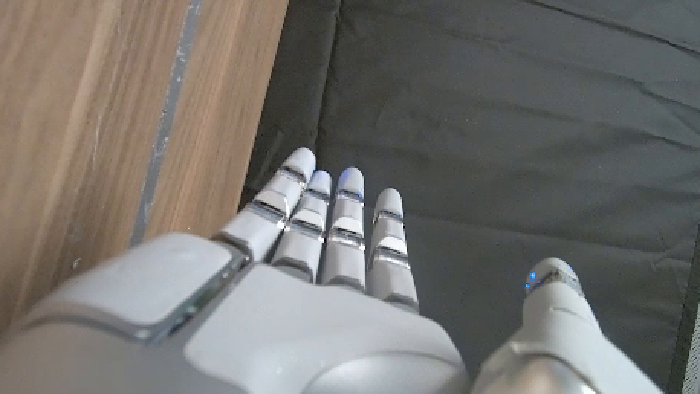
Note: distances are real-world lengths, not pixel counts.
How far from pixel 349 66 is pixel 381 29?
0.079m

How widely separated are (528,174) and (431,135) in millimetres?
189

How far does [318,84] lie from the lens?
22.16 inches

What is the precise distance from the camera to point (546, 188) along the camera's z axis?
589mm

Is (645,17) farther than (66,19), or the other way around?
(645,17)

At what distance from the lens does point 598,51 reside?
1.957 feet

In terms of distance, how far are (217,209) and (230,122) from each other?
102 millimetres

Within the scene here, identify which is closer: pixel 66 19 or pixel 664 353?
pixel 66 19

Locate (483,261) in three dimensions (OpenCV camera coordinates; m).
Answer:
(0.239, 0.107, 0.581)

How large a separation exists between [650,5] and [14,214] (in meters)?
0.903

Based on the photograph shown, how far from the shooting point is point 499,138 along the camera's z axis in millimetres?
583

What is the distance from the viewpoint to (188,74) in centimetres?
29.9

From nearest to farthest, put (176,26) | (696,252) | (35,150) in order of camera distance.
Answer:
(35,150) < (176,26) < (696,252)

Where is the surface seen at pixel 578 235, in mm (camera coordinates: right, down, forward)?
(423, 67, 594)

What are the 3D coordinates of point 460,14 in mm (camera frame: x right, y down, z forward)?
(192, -289, 580)

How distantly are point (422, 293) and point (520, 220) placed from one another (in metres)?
0.214

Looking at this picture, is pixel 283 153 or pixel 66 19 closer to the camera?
pixel 66 19

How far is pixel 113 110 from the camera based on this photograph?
0.220 meters

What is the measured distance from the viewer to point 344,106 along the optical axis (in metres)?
0.565

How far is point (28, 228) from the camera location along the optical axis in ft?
0.586

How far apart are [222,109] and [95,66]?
0.189 m

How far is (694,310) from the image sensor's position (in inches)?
23.84

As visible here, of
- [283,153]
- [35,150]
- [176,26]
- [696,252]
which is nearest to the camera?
[35,150]
